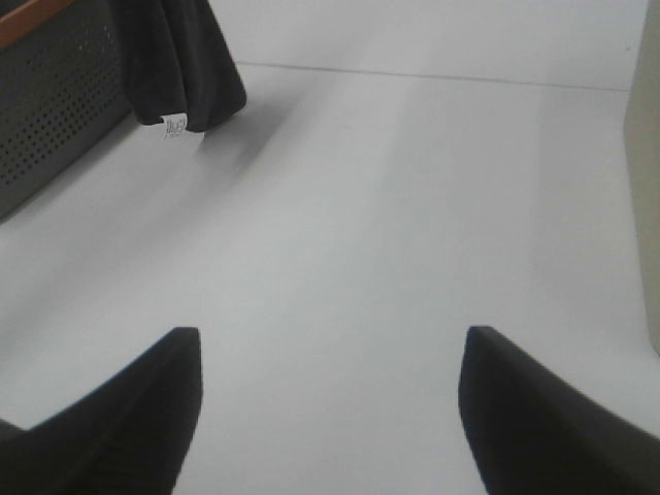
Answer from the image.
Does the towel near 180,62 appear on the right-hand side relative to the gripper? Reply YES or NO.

NO

